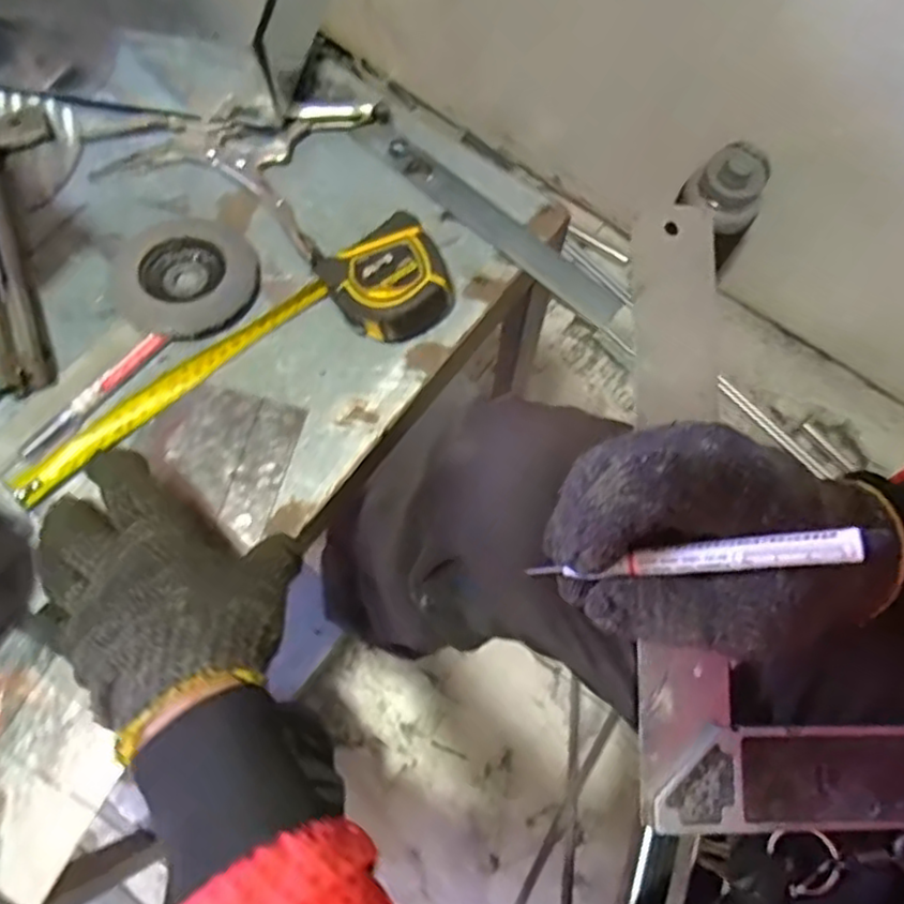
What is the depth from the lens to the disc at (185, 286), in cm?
48.6
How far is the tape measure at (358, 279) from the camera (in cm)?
45.6
